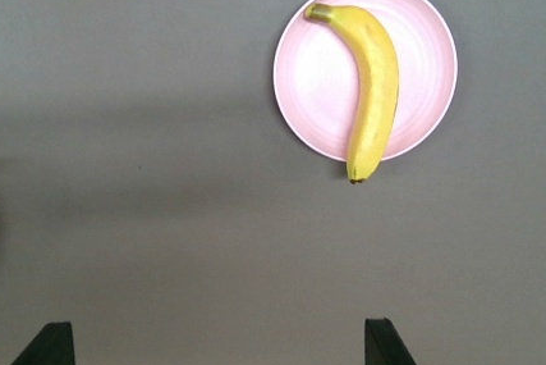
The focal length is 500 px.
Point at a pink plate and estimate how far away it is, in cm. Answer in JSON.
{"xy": [316, 72], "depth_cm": 55.4}
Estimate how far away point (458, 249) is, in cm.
59.4
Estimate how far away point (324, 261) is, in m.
0.61
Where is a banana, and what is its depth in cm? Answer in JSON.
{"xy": [361, 31], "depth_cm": 50.9}
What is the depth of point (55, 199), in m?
0.60
